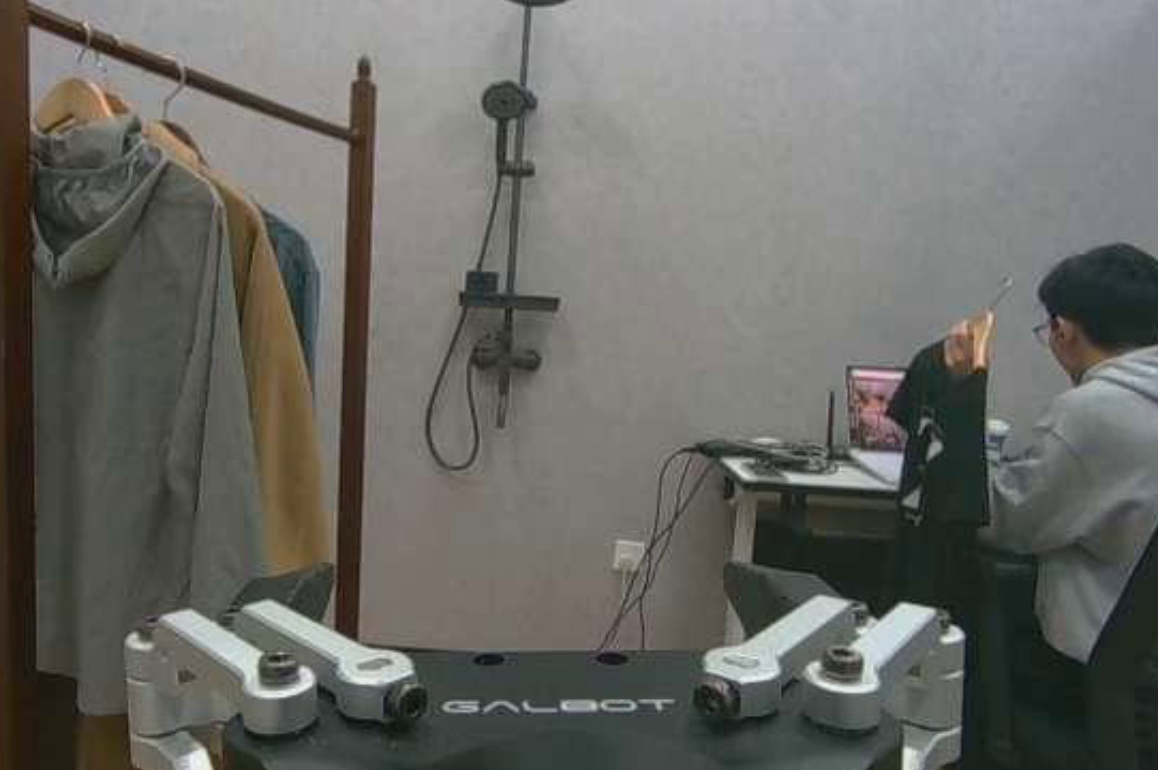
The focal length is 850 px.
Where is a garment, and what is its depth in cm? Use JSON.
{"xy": [1079, 503], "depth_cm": 138.9}
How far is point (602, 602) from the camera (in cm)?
247.7
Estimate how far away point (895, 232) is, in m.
2.33
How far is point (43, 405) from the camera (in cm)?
97.5
